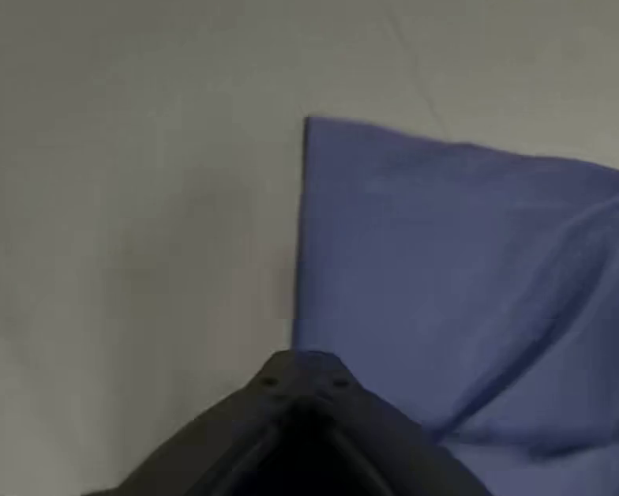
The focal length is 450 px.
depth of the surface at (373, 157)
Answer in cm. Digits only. 29.4
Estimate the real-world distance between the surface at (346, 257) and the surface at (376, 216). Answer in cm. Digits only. 3.5
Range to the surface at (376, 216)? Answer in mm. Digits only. 274
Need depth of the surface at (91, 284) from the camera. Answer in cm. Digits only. 23.1
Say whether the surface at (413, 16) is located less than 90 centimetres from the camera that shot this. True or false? True
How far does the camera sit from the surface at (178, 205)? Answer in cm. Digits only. 25.9
